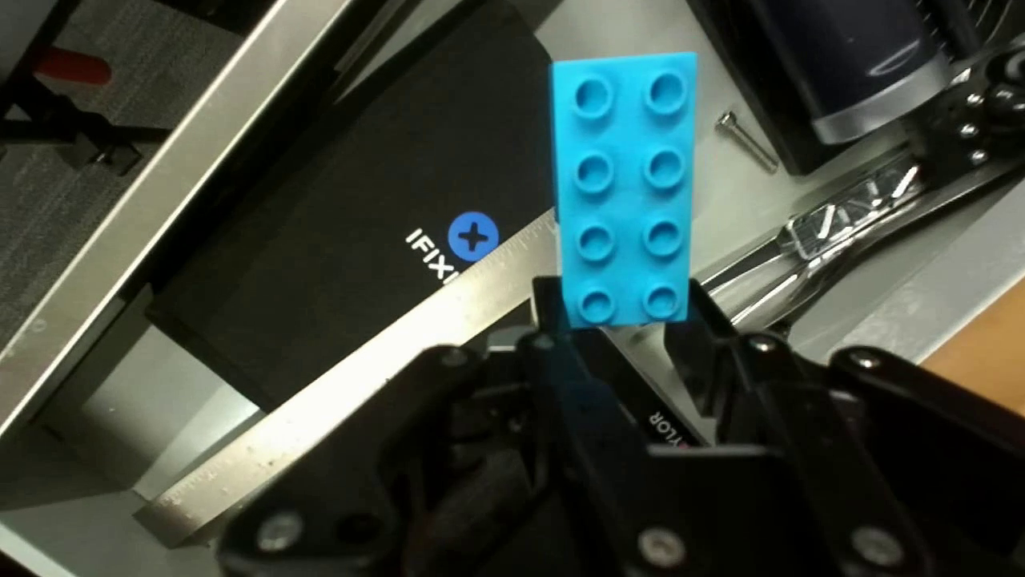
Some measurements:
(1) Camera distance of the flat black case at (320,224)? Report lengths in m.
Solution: 0.268 m.
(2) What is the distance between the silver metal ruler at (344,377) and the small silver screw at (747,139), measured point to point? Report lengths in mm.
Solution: 209 mm.
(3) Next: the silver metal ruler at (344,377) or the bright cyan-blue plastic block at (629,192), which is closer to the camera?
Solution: The bright cyan-blue plastic block.
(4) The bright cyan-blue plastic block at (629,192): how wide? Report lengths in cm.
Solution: 3.2 cm.
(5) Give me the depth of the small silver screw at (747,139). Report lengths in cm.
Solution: 25.5 cm.
